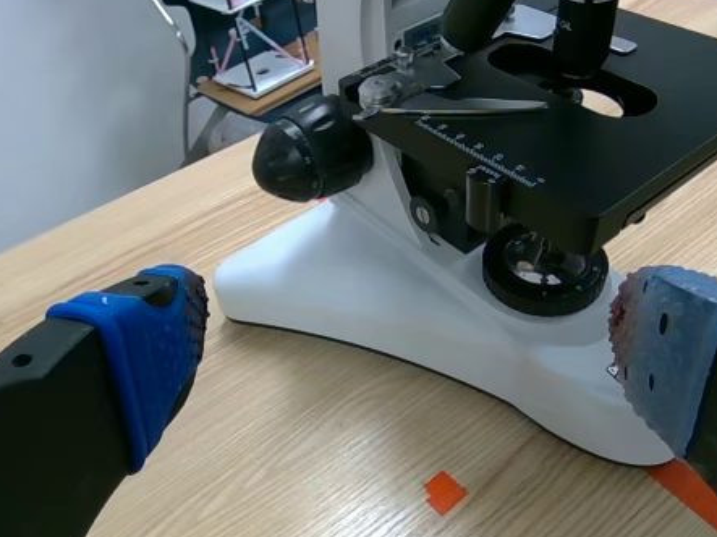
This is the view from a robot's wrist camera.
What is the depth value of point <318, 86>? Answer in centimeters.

128.4 cm

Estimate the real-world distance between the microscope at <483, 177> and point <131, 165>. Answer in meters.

1.359 m

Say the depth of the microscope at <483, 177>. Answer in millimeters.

231 mm

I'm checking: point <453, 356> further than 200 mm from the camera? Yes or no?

yes

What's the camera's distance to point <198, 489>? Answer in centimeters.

35.1 cm

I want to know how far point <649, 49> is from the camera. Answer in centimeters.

28.1 cm

